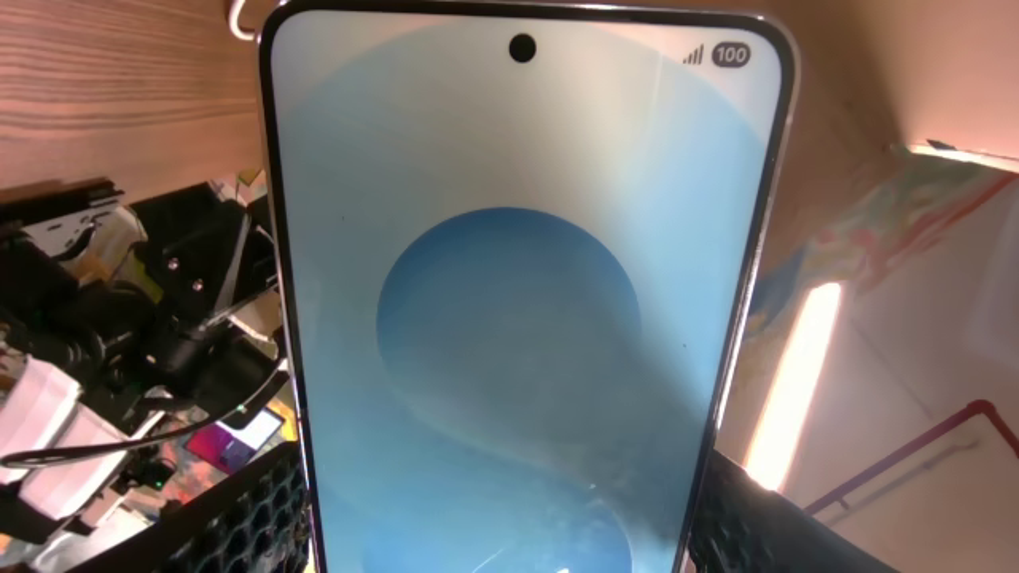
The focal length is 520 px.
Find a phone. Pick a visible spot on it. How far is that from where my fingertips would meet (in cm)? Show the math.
Where the fingertips would meet: pixel (505, 471), depth ≈ 9.5 cm
Phone: pixel (526, 148), depth ≈ 6.9 cm
Forward = object depth - fingertip depth = 6.9 - 9.5 = -2.6 cm
Right of the fingertips ≈ 0.3 cm
Down from the fingertips ≈ -5.2 cm
Total distance = sqrt(forward^2 + right^2 + down^2) = sqrt((-2.6)^2 + 0.3^2 + (-5.2)^2) = 5.8 cm
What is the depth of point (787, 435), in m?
1.595
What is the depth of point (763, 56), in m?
0.065
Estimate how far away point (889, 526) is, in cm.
150.7
